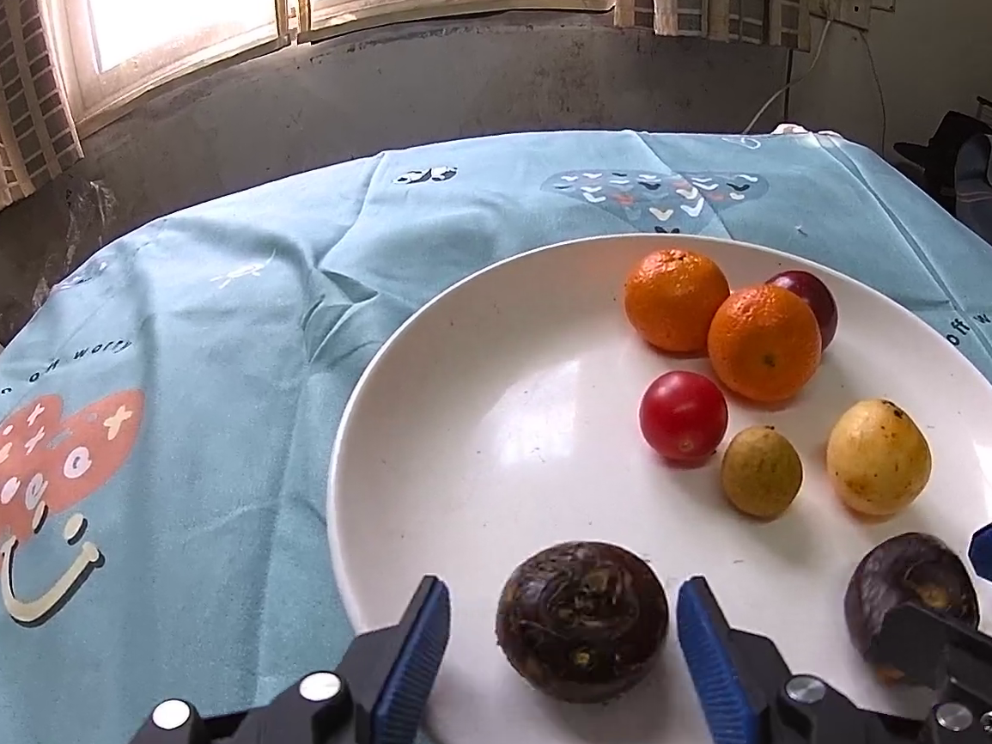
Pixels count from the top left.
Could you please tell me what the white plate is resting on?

The white plate is on a table covered with a blue-green patterned cloth.

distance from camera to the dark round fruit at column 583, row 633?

11.6 centimetres

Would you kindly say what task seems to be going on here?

Picking up a dark round item

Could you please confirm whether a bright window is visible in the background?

Yes, at the upper left.

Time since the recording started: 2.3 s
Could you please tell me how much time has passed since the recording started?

2.3 s

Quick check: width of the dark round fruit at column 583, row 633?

4.1 centimetres

